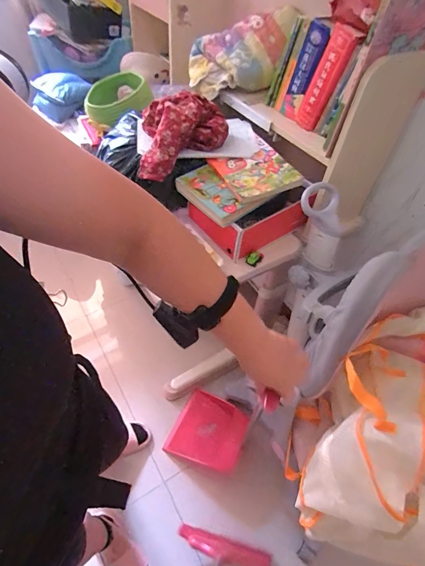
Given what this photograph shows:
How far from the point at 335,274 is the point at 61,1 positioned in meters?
1.436

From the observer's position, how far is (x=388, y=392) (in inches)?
24.73

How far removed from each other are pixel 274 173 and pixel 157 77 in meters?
0.802

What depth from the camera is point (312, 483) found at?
0.585 meters

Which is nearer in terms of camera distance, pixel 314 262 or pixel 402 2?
pixel 402 2

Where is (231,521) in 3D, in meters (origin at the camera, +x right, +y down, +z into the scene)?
(0.059, 0.738, 1.009)

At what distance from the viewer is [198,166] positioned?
80.9cm

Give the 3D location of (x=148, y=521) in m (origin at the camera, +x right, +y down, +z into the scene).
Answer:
(-0.197, 0.733, 0.997)

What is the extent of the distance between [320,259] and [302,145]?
10.92 inches

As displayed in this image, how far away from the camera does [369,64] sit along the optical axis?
642mm

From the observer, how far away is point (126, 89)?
110.7cm

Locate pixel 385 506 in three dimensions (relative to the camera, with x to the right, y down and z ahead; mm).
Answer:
(252, 326, 482)

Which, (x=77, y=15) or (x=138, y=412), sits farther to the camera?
(x=77, y=15)

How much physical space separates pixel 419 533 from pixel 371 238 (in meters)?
0.680

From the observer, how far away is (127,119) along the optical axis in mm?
924

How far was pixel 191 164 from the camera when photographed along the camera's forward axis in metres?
0.808

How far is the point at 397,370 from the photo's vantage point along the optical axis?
647 mm

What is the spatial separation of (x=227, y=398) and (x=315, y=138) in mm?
879

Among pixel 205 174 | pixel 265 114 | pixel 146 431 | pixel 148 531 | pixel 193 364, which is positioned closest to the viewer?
pixel 205 174

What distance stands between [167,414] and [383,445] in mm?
824

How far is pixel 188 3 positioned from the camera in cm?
103.8

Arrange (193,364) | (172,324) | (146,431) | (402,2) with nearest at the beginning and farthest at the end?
(172,324) < (402,2) < (146,431) < (193,364)

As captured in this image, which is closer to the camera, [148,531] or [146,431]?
[148,531]
